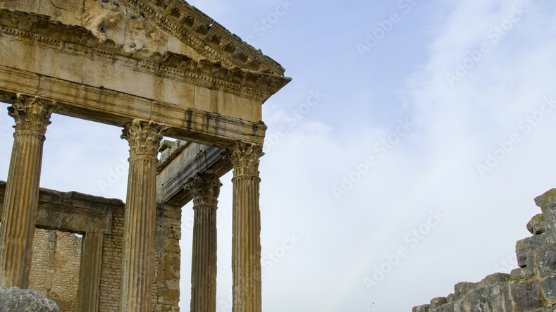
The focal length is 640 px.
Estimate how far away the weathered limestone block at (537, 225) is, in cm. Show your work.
Endpoints: (537, 213), (537, 234)
Physical size: about 28.8 cm
Size in pixels = 234 - 213 = 21 px
Distance = focal length * physical size / size in pixels = 640 * 28.8 / 21 = 877.7 cm
